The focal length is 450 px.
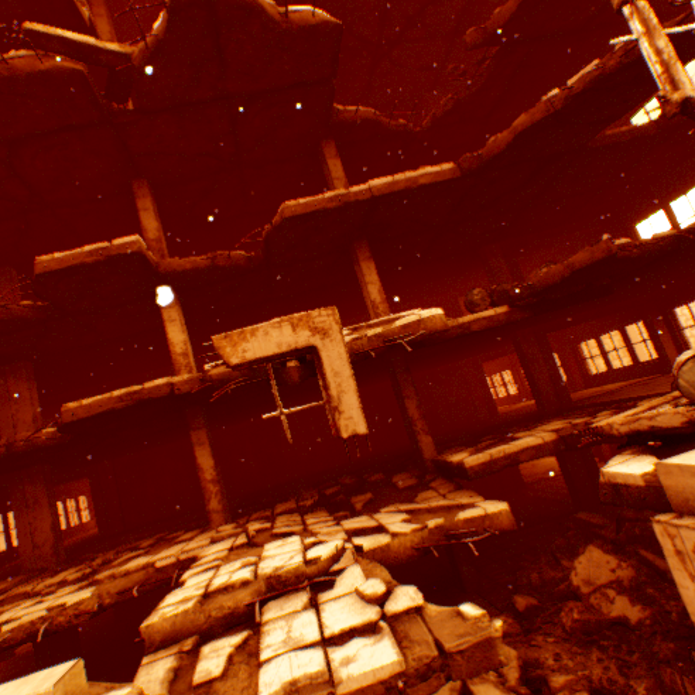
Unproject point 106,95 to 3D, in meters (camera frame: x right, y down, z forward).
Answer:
(-5.07, -5.30, 9.30)

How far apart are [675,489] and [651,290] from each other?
13.2 m

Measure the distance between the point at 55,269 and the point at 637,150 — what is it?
1361cm

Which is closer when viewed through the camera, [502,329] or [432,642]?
[432,642]

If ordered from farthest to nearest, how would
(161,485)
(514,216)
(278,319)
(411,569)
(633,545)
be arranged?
(161,485) → (514,216) → (411,569) → (633,545) → (278,319)

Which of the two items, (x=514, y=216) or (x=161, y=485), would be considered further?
(x=161, y=485)

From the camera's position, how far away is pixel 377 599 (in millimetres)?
4040

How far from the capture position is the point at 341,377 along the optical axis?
5.89 meters

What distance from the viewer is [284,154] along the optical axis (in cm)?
1229

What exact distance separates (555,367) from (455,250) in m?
4.87

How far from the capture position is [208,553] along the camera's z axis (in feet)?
22.9

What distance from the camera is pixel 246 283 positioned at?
480 inches

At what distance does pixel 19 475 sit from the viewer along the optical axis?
39.1ft

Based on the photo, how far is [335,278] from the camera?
1404 cm

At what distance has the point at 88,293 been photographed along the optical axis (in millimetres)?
9977

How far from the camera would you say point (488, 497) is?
18.4m

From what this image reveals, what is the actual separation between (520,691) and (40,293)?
10927mm

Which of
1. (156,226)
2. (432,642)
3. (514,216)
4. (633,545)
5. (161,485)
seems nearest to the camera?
(432,642)

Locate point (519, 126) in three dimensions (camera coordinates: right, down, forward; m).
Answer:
(3.19, -4.14, 8.67)

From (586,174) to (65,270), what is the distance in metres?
12.6

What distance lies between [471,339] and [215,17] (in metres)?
9.90

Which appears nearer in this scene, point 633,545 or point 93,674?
point 633,545

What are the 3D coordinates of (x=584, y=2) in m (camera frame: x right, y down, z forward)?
(5.07, -7.44, 10.06)
